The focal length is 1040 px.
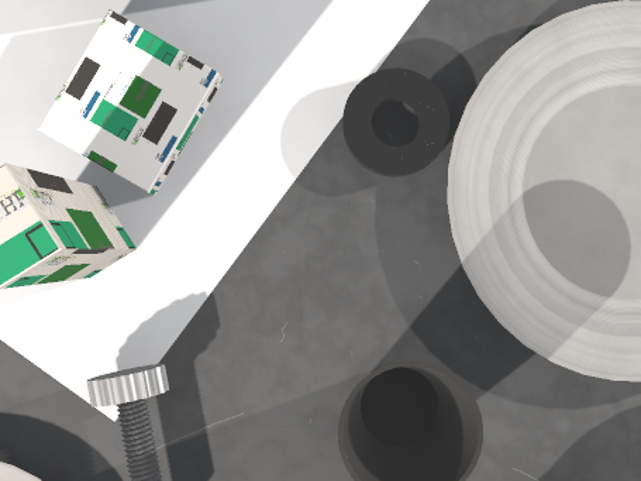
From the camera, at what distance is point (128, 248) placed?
65.6 centimetres

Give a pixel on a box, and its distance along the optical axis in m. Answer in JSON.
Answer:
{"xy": [131, 102], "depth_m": 0.656}

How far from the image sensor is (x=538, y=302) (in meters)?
0.667

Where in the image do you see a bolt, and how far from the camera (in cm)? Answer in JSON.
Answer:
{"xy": [137, 435], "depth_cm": 65.0}

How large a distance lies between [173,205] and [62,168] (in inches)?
2.93

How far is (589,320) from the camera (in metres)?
0.669

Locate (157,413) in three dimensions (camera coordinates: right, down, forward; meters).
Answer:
(-0.105, 0.112, 0.682)

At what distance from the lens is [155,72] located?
655 millimetres

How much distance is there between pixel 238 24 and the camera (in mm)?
682

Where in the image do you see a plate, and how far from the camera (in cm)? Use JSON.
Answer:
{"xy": [634, 191], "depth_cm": 67.5}

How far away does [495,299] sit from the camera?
65.9 centimetres

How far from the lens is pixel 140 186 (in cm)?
65.5

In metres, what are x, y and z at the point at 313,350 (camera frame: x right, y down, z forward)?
(-0.004, 0.072, 0.681)

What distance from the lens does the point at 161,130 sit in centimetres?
65.5

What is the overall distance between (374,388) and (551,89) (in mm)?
228
